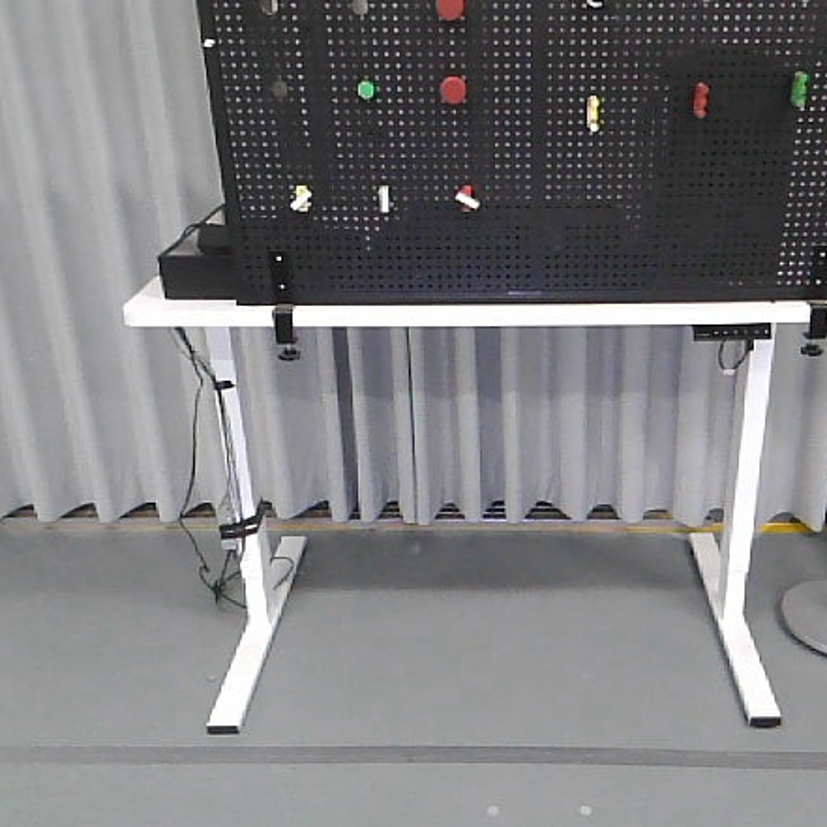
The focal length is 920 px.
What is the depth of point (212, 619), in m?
2.151
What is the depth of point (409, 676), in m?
1.959
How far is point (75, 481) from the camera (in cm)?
248.9
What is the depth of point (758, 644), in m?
2.040
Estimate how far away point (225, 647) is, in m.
2.025
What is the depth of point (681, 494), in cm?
238.5
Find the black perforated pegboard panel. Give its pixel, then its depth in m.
(402, 152), 1.385 m
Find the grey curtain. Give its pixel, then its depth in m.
(60, 139), 2.107 m
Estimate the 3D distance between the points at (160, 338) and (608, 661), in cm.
138.7
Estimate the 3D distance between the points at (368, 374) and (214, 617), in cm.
68.3
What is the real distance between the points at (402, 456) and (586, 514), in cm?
50.8
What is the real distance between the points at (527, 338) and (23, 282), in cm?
125.4
